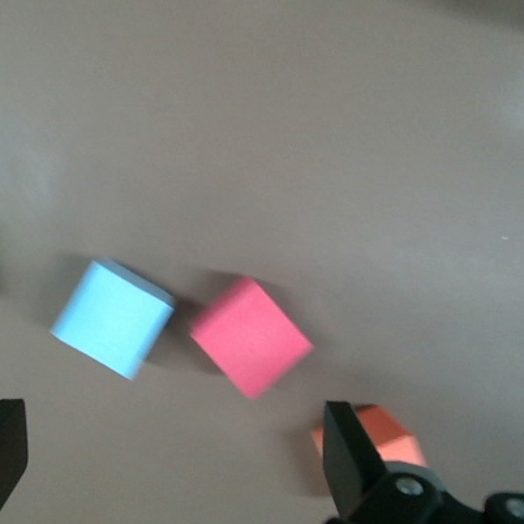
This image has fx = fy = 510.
Putting the orange block at pixel column 394, row 442 and the pink cube at pixel column 244, row 331 in a lunchbox without changing their sideways order in the image, on which side does the pink cube at pixel column 244, row 331 end up: left or right? Left.
If a person looks straight into the lens, is the pink cube at pixel column 244, row 331 on their left side relative to the orange block at pixel column 394, row 442? No.
Trimming the image from the top edge downward, which of the pink cube at pixel column 244, row 331 or the orange block at pixel column 394, row 442 stays visible longer? The orange block.
